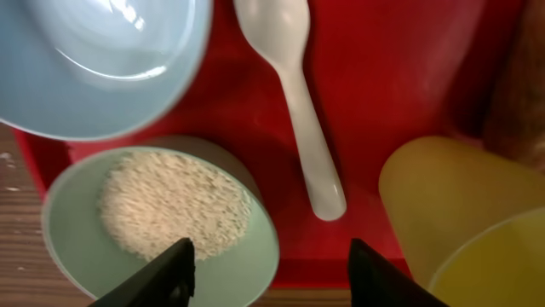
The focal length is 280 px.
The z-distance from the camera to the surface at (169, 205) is 171 millimetres.
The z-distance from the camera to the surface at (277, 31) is 133 millimetres.
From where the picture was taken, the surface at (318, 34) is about 142 millimetres away.
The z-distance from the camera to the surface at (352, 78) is 153 millimetres.
